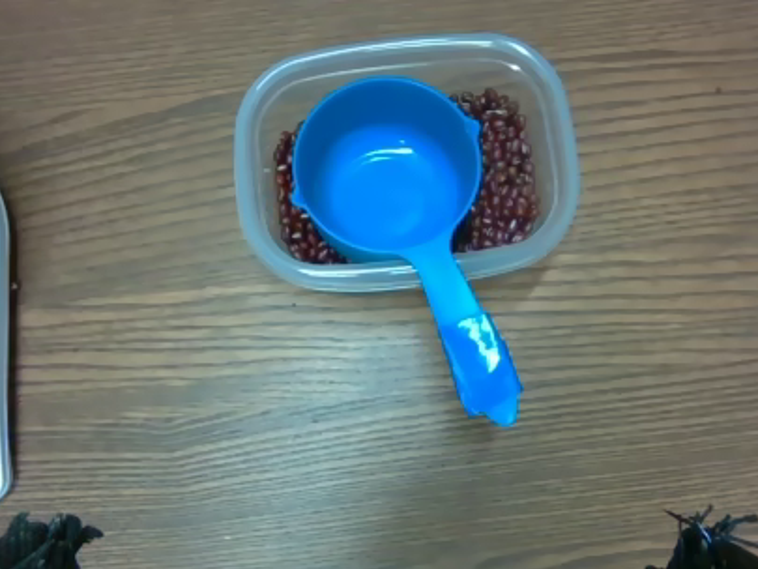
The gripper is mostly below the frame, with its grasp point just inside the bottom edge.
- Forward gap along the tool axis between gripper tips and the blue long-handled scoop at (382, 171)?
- 10.4 in
